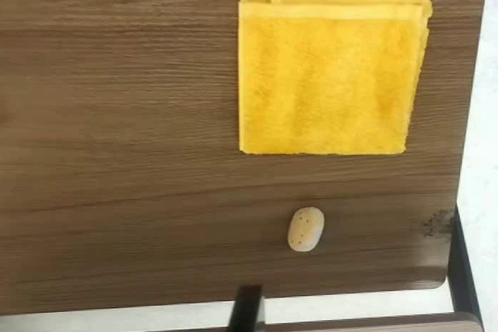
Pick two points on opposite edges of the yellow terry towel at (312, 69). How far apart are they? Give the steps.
Physical size ~ 18.6 cm
Opposite edges: (239, 69), (419, 69)
Size in the image = 419 - 239 = 180 px
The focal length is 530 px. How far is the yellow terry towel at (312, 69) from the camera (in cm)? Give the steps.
Depth = focal length * physical size / size in the image = 530 * 18.6 / 180 = 54.8 cm
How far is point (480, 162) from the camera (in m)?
1.391
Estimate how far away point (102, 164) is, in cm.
59.1
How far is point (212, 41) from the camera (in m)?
0.533
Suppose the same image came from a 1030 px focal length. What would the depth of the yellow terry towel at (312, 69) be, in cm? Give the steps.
Depth = focal length * physical size / size in the image = 1030 * 18.6 / 180 = 106.4 cm
